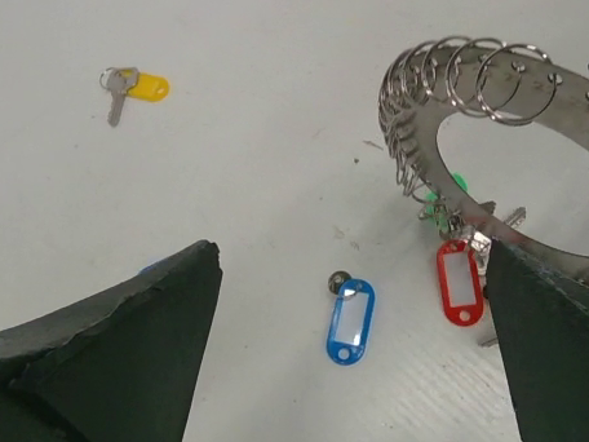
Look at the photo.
Q1. To correct an aim that landed on the red tag located at x=461, y=292 when the blue-tagged key located at x=349, y=328 was the target, which way in the image should it move, left or right?
A1. left

Q2. If the red tag located at x=461, y=292 were dragged vertically to the bottom of the photo, would the bottom-right quarter contain it?
A2. yes

